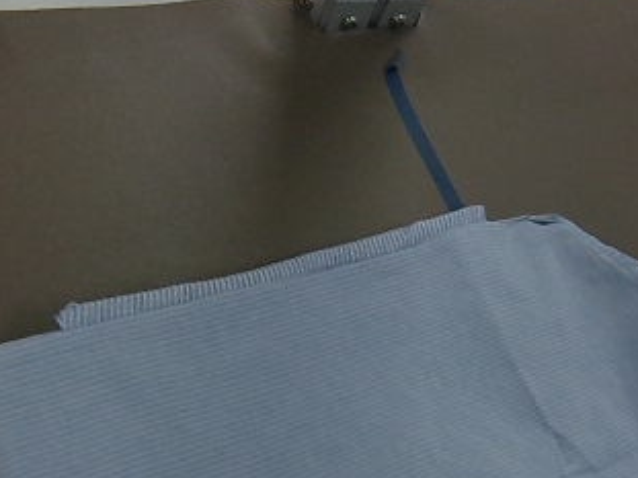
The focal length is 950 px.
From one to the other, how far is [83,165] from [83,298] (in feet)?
0.24

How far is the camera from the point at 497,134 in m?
0.54

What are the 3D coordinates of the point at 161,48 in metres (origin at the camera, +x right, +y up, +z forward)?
(-0.080, 0.096, 0.498)

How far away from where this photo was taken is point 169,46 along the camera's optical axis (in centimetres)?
50.0

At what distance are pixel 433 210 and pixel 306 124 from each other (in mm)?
79

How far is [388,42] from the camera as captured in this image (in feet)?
1.82

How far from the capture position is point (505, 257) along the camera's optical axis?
48.6 cm

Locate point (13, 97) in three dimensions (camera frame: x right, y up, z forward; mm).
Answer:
(-141, 65, 450)

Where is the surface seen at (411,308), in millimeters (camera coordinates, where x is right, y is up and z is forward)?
(44, -33, 450)

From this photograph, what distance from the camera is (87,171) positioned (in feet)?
1.44

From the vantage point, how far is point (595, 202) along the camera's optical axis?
53.7 centimetres

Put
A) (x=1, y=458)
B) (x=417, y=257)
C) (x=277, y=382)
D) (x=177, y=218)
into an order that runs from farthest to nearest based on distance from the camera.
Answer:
1. (x=417, y=257)
2. (x=177, y=218)
3. (x=277, y=382)
4. (x=1, y=458)

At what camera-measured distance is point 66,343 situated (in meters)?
0.38

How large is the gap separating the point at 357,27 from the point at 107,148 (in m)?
0.17

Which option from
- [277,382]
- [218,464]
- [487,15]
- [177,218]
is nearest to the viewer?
[218,464]

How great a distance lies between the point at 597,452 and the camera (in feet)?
1.41

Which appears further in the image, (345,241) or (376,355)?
(345,241)

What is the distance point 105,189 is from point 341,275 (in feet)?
0.38

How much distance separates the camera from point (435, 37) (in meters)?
0.57

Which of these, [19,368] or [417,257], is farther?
[417,257]

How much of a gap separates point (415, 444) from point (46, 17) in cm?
27.6

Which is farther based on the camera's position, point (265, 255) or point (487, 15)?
point (487, 15)

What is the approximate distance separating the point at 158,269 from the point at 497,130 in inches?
8.83
